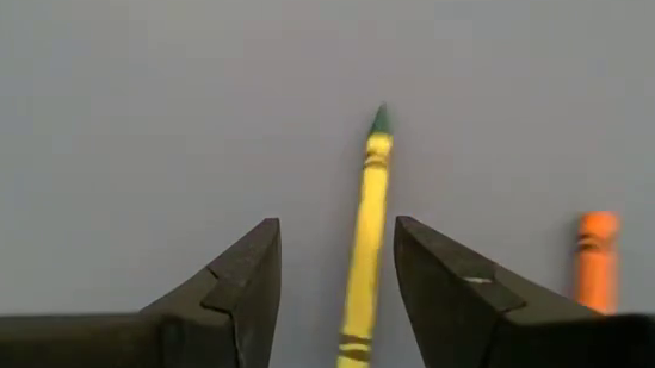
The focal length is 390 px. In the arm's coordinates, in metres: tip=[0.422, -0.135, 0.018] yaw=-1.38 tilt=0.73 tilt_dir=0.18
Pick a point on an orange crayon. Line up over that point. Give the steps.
Orange crayon: at (597, 255)
Going straight down, the gripper lands at: (331, 255)
Offset right in the picture ≈ 0.087 m
Offset up in the picture ≈ -0.001 m
Picture right, in the arm's axes = (cos(yaw), sin(yaw)) = (cos(-1.38), sin(-1.38)) = (0.190, -0.982)
Picture up, in the arm's axes = (-sin(yaw), cos(yaw)) = (0.982, 0.190)
Move = offset right × picture right + offset up × picture up = 0.087 × (0.190, -0.982) + (-0.001) × (0.982, 0.190) = (0.016, -0.086) m
Target = tip + move = (0.422, -0.135) + (0.016, -0.086) = (0.438, -0.221) m
Distance to move = √(0.016² + (-0.086)²) = 0.087 m
Lined up to begin with (within 0.02 m)? 0.087 ≥ 0.02, so no
